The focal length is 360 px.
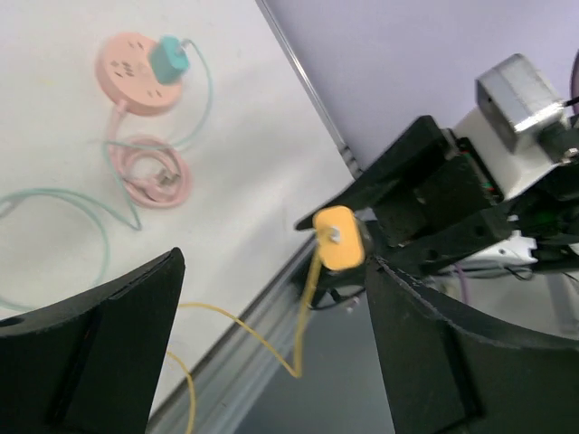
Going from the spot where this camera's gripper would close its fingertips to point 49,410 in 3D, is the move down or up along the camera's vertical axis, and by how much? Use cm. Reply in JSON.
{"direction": "down", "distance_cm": 2.0}

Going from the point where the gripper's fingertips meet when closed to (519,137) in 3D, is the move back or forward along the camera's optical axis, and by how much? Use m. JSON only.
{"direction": "forward", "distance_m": 0.030}

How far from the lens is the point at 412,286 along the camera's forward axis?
0.107m

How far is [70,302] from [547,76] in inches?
28.11

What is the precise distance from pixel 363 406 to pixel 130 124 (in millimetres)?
601

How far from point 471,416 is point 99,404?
0.082 m

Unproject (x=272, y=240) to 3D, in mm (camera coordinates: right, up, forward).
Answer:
(-25, -35, 577)

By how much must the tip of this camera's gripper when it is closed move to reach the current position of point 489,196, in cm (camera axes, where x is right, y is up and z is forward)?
(12.9, 3.1, 6.4)

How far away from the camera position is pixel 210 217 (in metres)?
0.505

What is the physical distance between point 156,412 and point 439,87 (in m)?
0.691

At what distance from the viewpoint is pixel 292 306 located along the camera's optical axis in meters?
0.575

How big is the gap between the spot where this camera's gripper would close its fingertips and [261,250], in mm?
411

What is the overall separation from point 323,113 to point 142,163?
43.1 cm

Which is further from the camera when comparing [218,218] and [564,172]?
[218,218]

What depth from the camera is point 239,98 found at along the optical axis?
594 mm

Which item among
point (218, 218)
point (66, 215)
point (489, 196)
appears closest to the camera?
point (489, 196)

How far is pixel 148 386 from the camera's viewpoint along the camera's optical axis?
113 millimetres

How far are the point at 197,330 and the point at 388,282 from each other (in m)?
0.392

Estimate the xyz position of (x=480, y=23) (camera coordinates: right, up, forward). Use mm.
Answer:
(316, 321, 574)

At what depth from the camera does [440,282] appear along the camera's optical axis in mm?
933

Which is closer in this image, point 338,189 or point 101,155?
point 101,155

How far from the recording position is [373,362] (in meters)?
0.683

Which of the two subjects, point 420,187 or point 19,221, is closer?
point 420,187

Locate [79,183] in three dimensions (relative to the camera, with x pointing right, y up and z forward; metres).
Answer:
(-0.236, 0.041, 0.397)

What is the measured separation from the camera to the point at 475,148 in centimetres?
22.7

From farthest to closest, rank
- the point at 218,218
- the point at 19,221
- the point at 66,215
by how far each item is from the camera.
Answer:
the point at 218,218 > the point at 66,215 > the point at 19,221

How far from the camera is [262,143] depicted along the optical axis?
608 mm
